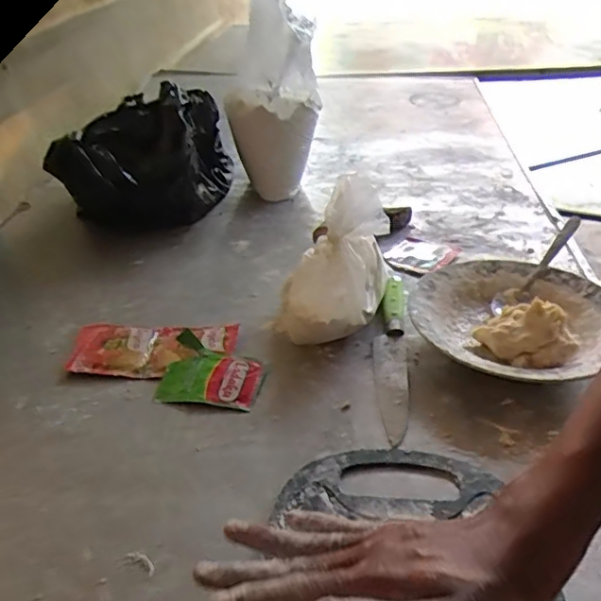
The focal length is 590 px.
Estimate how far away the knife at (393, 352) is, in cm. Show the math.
Edge pixels: (388, 278), (394, 448)
Actual size parallel to the image plane: about 16.6 cm
Apparent size = sqrt((394 - 388)^2 + (448 - 278)^2) = 170 px
Distance = focal length * actual size / apparent size = 590 * 16.6 / 170 = 57.6 cm
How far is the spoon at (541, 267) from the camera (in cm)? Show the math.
Edge pixels: (580, 222), (491, 315)
Actual size parallel to the image plane: about 14.0 cm
Apparent size = sqrt((580 - 491)^2 + (315 - 222)^2) = 129 px
Distance = focal length * actual size / apparent size = 590 * 14.0 / 129 = 64.0 cm
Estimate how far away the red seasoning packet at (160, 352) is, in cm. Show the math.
Edge pixels: (71, 351), (233, 351)
Actual size parallel to the image plane: about 16.0 cm
Apparent size = 233 - 71 = 162 px
Distance = focal length * actual size / apparent size = 590 * 16.0 / 162 = 58.3 cm
